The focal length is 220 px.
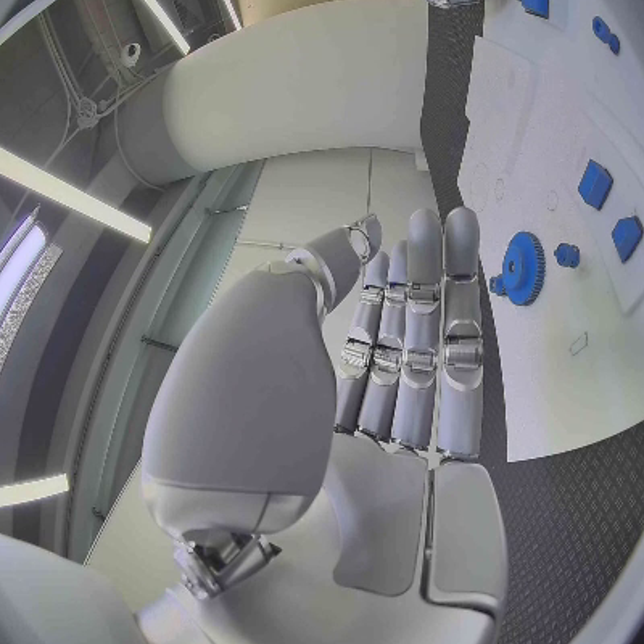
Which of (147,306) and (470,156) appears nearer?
(470,156)

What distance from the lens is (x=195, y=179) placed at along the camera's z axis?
1.47m

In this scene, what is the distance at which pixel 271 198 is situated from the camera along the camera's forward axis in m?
1.32

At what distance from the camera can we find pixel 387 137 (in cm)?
99.6

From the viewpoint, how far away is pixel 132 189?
1.27 metres

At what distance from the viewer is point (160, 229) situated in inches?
52.42

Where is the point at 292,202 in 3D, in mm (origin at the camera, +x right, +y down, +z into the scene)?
(-188, -611, 1288)

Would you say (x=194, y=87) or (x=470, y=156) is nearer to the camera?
(x=470, y=156)

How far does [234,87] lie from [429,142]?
1.04 meters

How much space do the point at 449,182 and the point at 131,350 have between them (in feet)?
6.77

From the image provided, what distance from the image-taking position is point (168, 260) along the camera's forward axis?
1.47m

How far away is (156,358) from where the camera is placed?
4.482ft

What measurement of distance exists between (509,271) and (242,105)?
1345 mm

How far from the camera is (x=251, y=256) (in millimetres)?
1244

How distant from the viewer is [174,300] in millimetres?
1483

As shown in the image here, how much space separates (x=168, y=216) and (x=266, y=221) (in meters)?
0.85

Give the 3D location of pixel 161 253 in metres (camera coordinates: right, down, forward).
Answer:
(-1.281, -0.425, 1.418)

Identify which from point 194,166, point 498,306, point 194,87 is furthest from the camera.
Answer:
point 194,166

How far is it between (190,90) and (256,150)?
20.62 inches

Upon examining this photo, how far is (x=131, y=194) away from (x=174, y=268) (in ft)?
2.21

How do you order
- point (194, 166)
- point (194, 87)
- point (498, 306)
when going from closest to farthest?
point (498, 306) → point (194, 87) → point (194, 166)

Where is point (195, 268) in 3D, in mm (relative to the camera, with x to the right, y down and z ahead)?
(-1014, -338, 1543)

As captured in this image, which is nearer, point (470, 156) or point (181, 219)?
point (470, 156)
